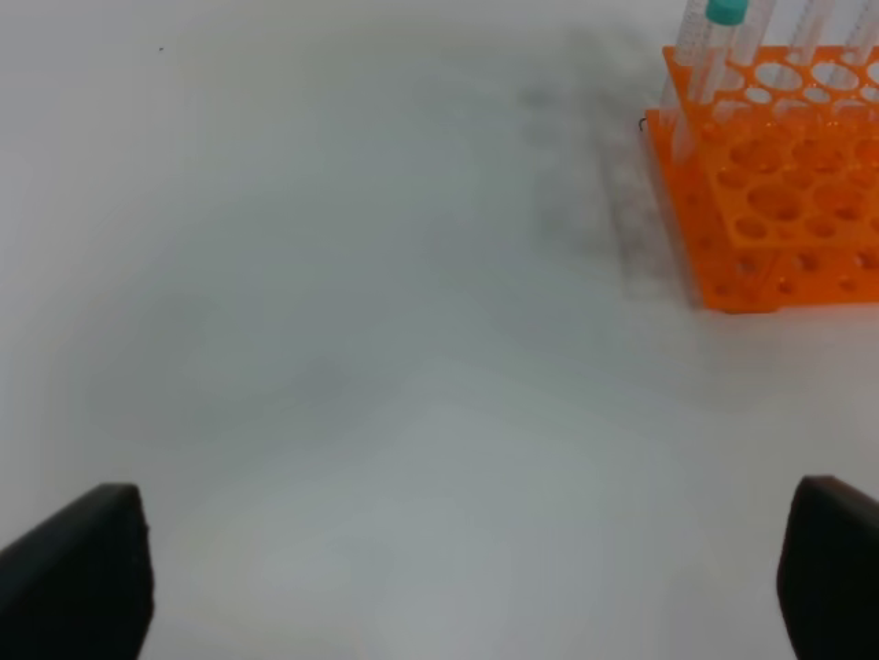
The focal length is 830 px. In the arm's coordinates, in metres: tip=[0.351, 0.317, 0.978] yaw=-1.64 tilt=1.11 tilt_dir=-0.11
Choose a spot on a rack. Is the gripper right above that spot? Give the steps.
Rack: at (769, 191)
Spot straight below the gripper: below the image
Offset right in the image ~ 0.171 m
Offset up in the image ~ 0.267 m
Image right, in the arm's axes = (cos(yaw), sin(yaw)) = (cos(-1.64), sin(-1.64)) = (-0.069, -0.998)
Image up, in the arm's axes = (-sin(yaw), cos(yaw)) = (0.998, -0.069)
Move = offset right * image right + offset up * image up = 0.171 * (-0.069, -0.998) + 0.267 * (0.998, -0.069) = (0.255, -0.189) m
Goal = tip + move = (0.351, 0.317) + (0.255, -0.189) = (0.606, 0.128) m
Distance to move = sqrt(0.255**2 + (-0.189)**2) = 0.317 m
Lined up (within 0.02 m)? 0.317 >= 0.02, so no
